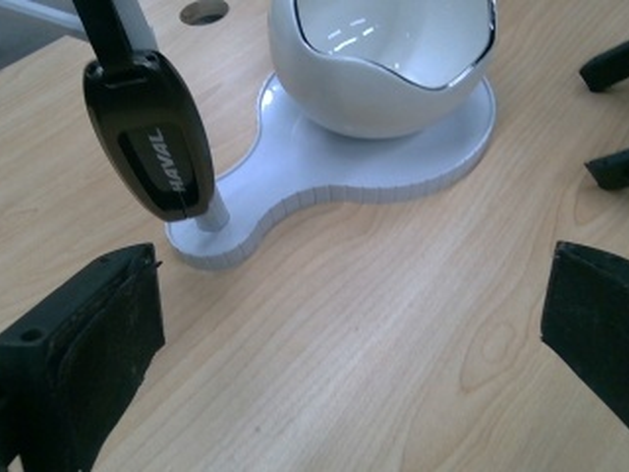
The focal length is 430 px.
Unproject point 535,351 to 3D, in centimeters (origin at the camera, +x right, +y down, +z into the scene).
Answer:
(11.0, 5.7, 21.4)

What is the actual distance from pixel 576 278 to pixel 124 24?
0.500ft

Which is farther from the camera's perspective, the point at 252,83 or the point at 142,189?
the point at 252,83

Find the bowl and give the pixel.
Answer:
[380,59]

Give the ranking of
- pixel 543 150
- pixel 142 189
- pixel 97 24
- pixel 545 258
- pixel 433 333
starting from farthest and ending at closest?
pixel 543 150 > pixel 545 258 > pixel 433 333 > pixel 142 189 > pixel 97 24

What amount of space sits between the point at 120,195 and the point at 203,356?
13.7cm

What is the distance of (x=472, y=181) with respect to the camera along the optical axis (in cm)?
27.8

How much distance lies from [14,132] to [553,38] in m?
0.447

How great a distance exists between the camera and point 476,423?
197 millimetres

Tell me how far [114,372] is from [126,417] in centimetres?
15.9

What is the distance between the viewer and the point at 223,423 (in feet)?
0.672

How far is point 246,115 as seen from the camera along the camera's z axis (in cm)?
32.9

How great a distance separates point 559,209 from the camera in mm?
262

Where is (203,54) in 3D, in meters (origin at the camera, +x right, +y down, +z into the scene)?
(-0.100, -0.163, 0.379)

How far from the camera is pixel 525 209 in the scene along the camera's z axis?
26.4 centimetres

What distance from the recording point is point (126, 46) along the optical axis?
145 mm

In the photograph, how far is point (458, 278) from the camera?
9.46 inches

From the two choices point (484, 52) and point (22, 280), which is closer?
point (484, 52)
